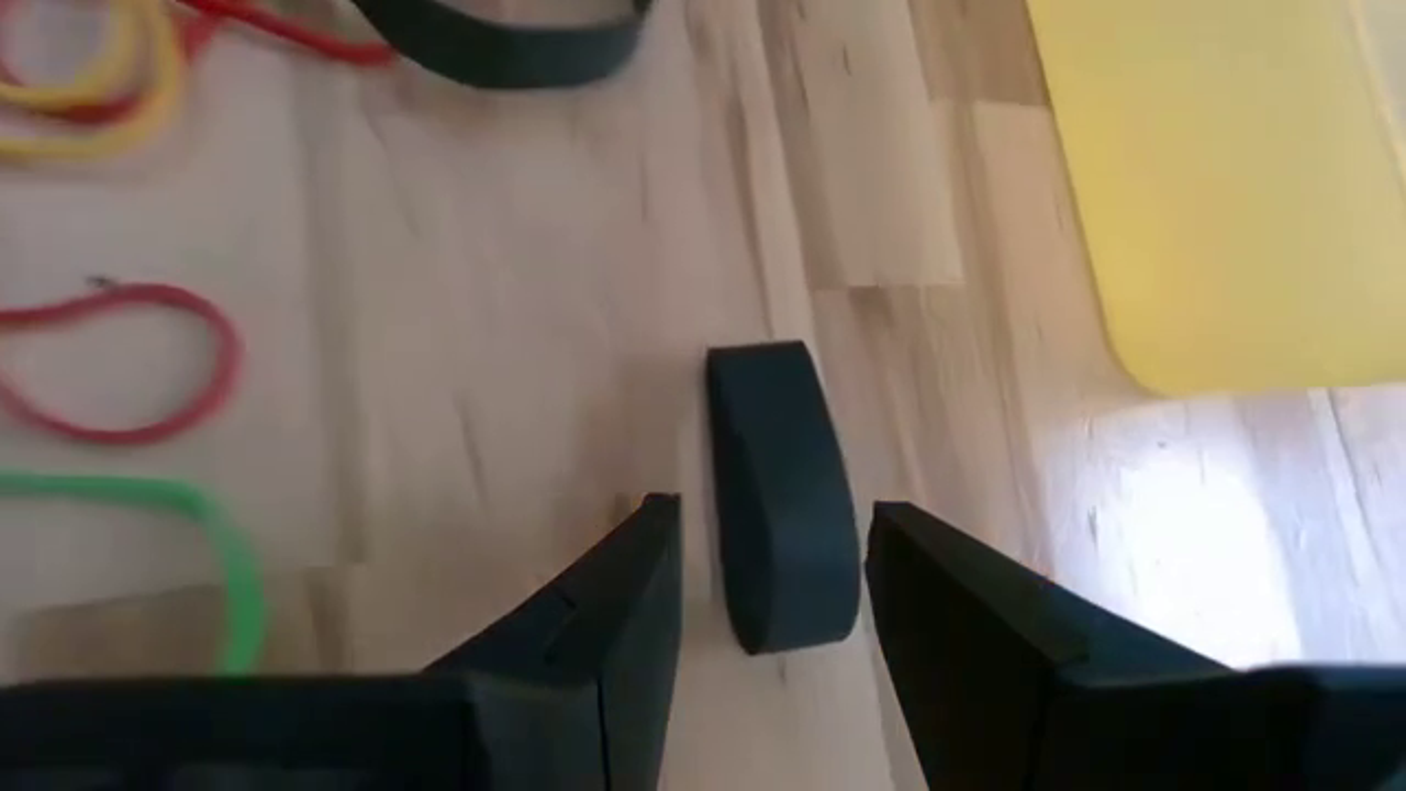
| the small black block grip opening | 0.025 m |
| true length of the small black block | 0.055 m |
| distance from camera to the small black block | 0.117 m |
